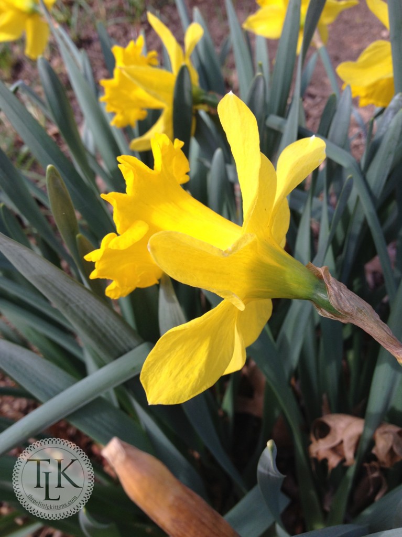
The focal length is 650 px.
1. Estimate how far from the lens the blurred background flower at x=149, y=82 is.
Approx. 316 millimetres
